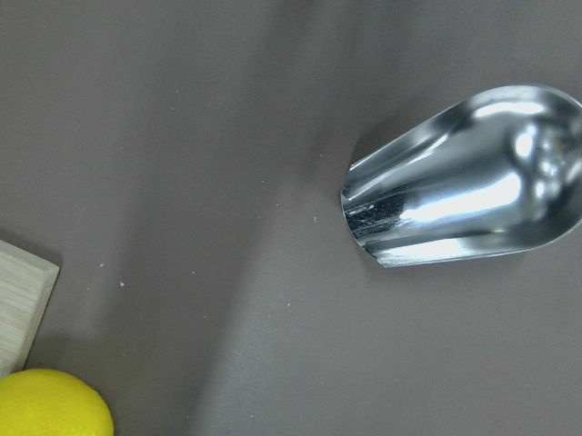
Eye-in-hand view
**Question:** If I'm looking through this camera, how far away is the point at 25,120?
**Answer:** 289 millimeters

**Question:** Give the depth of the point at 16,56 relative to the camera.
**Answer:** 285 millimeters

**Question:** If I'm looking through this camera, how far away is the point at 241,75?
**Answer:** 281 millimeters

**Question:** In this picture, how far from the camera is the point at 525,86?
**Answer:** 250 millimeters

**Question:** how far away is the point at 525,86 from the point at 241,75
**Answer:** 176 millimeters

